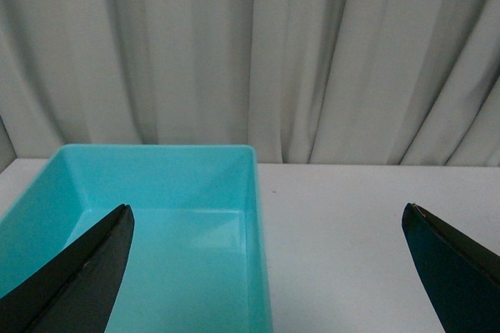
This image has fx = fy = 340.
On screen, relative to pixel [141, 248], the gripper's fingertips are higher.
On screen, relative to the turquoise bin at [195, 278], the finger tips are higher.
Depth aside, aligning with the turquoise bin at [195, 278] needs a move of 0.050 m left and 0.250 m down.
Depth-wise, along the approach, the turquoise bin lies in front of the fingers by 0.163 m.
